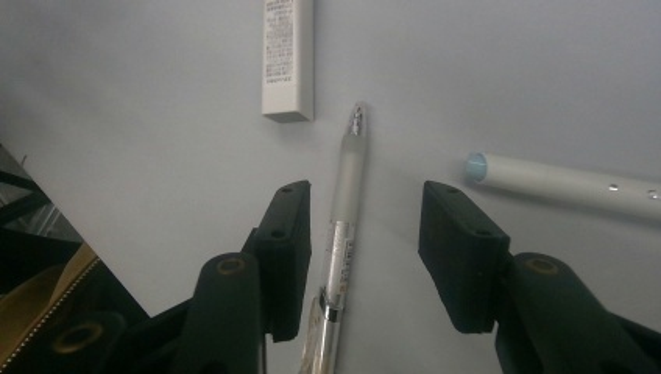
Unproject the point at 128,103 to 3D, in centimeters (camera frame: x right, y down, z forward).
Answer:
(-12.3, -5.1, 20.5)

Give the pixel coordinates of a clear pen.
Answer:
(348, 179)

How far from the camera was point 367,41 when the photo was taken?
0.163 meters

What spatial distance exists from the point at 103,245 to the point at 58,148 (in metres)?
0.076

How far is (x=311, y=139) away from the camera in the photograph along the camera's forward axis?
6.57 inches

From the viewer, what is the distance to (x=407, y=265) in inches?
5.79

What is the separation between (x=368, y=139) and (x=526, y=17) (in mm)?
83

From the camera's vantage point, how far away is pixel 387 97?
157mm

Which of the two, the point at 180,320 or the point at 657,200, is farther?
the point at 657,200

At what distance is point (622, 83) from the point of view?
130 mm

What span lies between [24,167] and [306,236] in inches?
9.59

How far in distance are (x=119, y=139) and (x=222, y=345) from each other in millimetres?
198

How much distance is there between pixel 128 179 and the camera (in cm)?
19.9

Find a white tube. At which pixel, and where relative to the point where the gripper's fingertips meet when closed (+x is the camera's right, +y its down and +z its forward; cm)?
(563, 181), offset (7.8, -0.8, 1.3)

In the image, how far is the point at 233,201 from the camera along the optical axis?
0.176m

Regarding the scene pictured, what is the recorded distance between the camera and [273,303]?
7.3 centimetres

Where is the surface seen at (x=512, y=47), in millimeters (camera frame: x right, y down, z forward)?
(77, -59, 143)

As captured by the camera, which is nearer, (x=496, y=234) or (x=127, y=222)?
(x=496, y=234)

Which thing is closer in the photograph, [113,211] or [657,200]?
[657,200]
